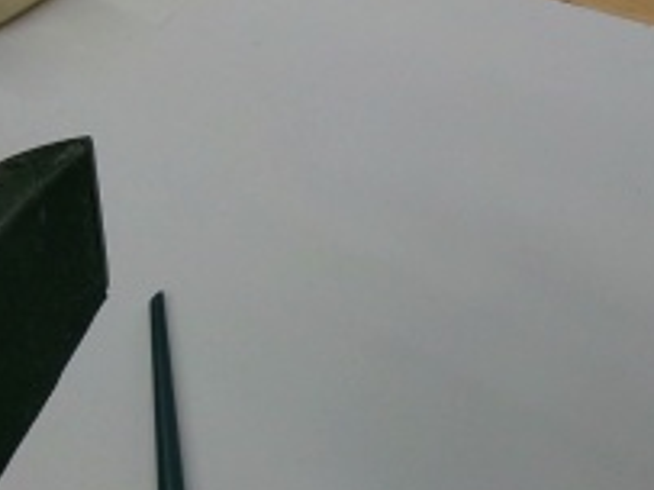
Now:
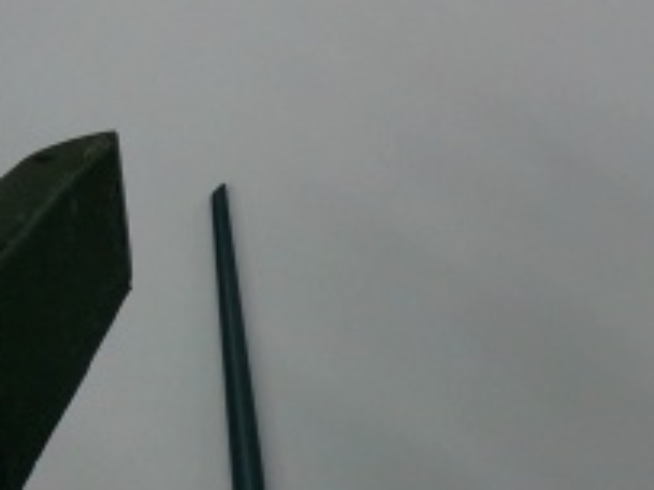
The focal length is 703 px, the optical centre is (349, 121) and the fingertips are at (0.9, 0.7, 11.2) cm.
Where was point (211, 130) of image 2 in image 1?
[153, 247]
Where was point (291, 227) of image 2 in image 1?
[224, 325]
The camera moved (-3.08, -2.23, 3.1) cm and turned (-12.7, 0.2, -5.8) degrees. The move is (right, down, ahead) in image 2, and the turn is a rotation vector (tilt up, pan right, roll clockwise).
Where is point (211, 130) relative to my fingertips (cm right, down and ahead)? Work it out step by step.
In image 1: (153, 247)
Lens distortion: small
With the camera's turn undone = (153, 247) rotated by (12.7, -0.2, 5.8) degrees = (149, 70)
Shift in x = 149 - 211 = -62 px
Pixels from centre = 149 - 349 = -200 px
Depth = (focal length * move right - pixels from centre * move ahead) / shift = (703 * (-3.08) - (-200) * 3.1) / (-62) = (-2165.24 - (-620)) / (-62) = -1545.24 / (-62) = 24.9 cm
Right of the camera = (x - centre x) * depth / focal length = (211 - 349) * 24.9 / 703 = -4.9 cm
Down from the camera = (y - centre y) * depth / focal length = (130 - 121) * 24.9 / 703 = 0.3 cm
Offset = (right, down, depth) - fingertips = (-4.9, 0.3, 24.9) - (0.9, 0.7, 11.2) = (-5.8, -0.4, 13.7) cm
Between the fingers? no
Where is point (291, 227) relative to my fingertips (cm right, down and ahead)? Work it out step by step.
In image 1: (224, 325)
Lens distortion: small
With the camera's turn undone = (224, 325) rotated by (12.7, -0.2, 5.8) degrees = (214, 151)
Shift in x = 214 - 291 = -77 px
Pixels from centre = 214 - 349 = -135 px
Depth = (focal length * move right - pixels from centre * move ahead) / shift = (703 * (-3.08) - (-135) * 3.1) / (-77) = (-2165.24 - (-418.5)) / (-77) = -1746.74 / (-77) = 22.7 cm
Right of the camera = (x - centre x) * depth / focal length = (291 - 349) * 22.7 / 703 = -1.9 cm
Down from the camera = (y - centre y) * depth / focal length = (227 - 121) * 22.7 / 703 = 3.4 cm
Offset = (right, down, depth) - fingertips = (-1.9, 3.4, 22.7) - (0.9, 0.7, 11.2) = (-2.8, 2.7, 11.5) cm
Between the fingers? no
